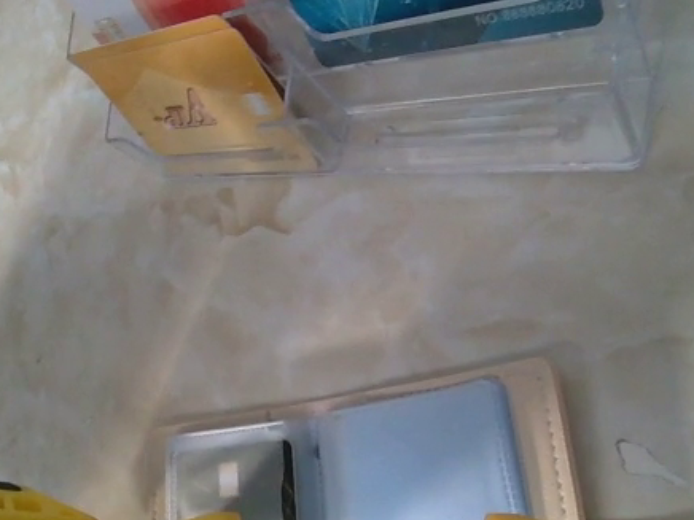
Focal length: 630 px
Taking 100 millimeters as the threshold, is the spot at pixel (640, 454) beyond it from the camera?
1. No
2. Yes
2. Yes
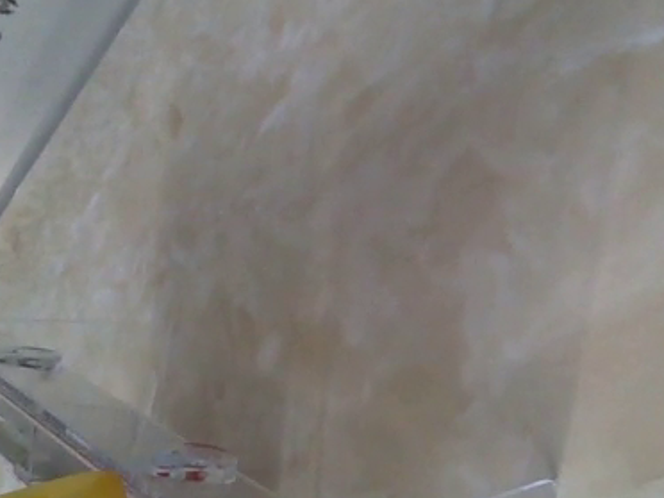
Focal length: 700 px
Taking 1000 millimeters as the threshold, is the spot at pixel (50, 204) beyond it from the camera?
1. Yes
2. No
2. No
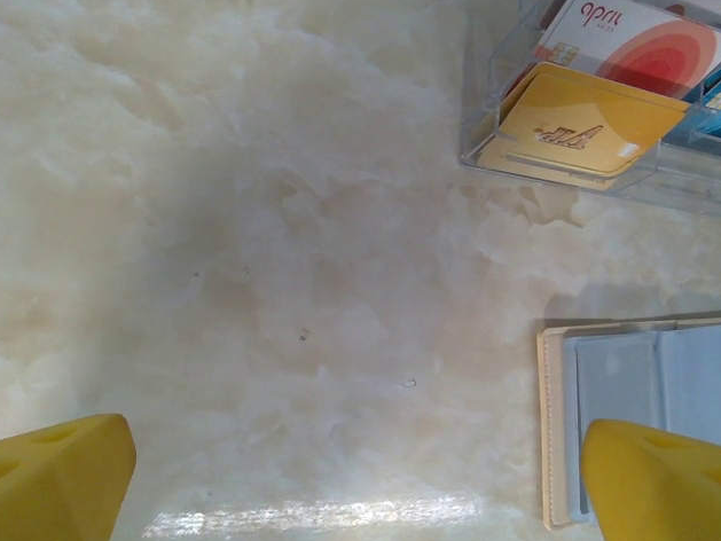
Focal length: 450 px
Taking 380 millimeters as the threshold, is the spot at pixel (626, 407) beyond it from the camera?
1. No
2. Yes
1. No
